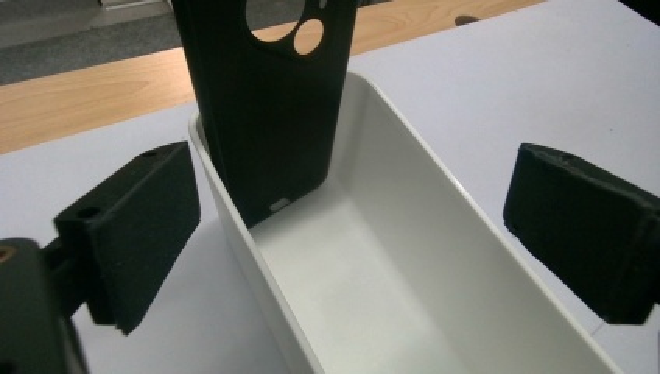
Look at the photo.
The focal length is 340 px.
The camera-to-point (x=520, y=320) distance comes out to 14.6 centimetres.
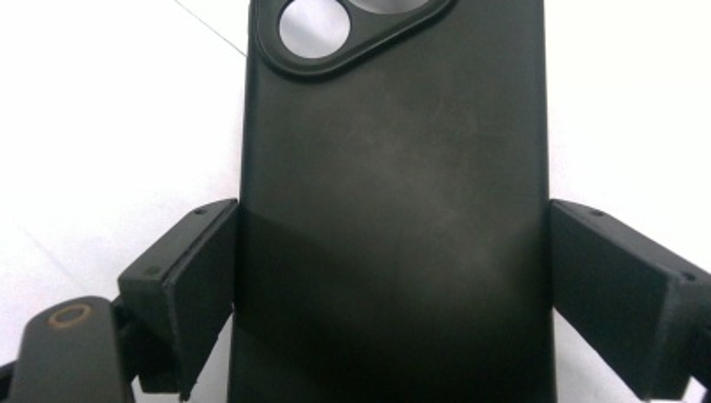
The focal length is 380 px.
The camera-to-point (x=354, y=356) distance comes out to 7.9 centimetres.
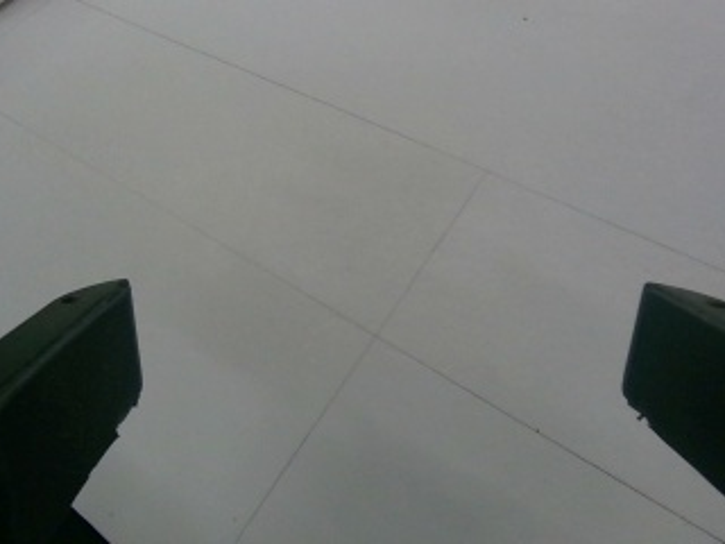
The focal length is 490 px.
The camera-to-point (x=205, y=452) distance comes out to 17.2 centimetres.
